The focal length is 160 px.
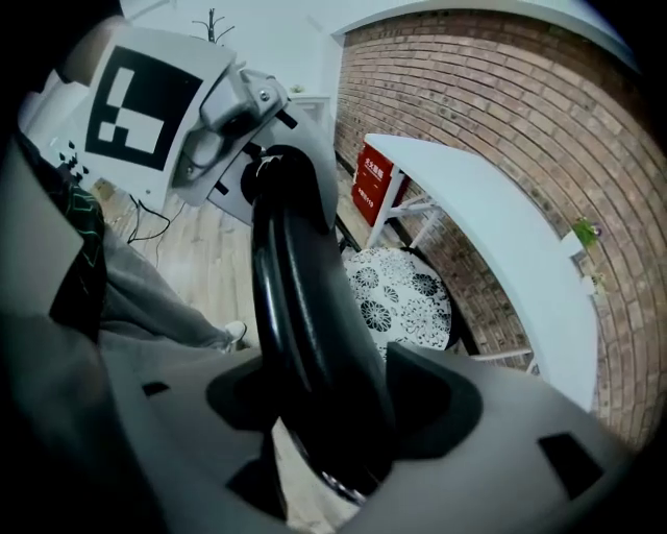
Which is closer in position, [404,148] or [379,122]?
[404,148]

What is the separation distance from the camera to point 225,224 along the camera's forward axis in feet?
3.548

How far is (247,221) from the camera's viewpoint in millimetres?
132

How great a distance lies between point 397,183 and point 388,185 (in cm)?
54.9

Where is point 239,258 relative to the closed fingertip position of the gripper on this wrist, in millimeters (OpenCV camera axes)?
(-670, -110, 846)

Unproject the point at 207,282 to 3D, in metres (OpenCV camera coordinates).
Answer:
(-0.861, 0.102, 0.848)

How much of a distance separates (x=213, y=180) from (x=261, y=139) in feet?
0.162

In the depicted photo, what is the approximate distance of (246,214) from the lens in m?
0.127

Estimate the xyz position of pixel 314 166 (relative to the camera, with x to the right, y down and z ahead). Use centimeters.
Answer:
(-2.0, -7.8, 10.9)

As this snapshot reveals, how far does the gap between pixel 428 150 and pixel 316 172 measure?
38.0 centimetres

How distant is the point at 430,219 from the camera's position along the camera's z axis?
72.6 cm

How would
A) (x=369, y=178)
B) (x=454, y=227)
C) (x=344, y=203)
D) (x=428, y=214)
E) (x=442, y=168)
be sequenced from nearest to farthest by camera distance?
1. (x=442, y=168)
2. (x=454, y=227)
3. (x=428, y=214)
4. (x=369, y=178)
5. (x=344, y=203)

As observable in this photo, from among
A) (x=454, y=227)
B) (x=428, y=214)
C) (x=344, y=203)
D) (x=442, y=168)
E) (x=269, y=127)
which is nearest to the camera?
(x=269, y=127)

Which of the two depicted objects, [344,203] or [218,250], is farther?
[344,203]

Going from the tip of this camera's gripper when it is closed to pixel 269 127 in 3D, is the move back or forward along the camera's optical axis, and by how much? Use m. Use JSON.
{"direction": "back", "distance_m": 0.026}

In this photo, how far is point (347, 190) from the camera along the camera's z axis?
143.1 centimetres

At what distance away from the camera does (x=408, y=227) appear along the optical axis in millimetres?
1076

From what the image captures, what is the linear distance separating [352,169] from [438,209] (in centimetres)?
121.8

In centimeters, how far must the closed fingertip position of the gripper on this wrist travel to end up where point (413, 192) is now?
110.2

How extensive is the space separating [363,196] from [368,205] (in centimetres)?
9.6

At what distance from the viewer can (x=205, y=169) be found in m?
0.083

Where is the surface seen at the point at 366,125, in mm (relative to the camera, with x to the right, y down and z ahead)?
(228, -1199, 1059)

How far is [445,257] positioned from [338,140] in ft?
5.773

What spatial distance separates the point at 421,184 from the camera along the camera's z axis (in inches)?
8.89

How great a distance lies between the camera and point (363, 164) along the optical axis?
3.315ft

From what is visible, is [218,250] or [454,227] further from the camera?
[218,250]

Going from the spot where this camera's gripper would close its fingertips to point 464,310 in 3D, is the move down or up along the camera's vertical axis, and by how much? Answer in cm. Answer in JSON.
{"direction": "down", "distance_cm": 21.1}
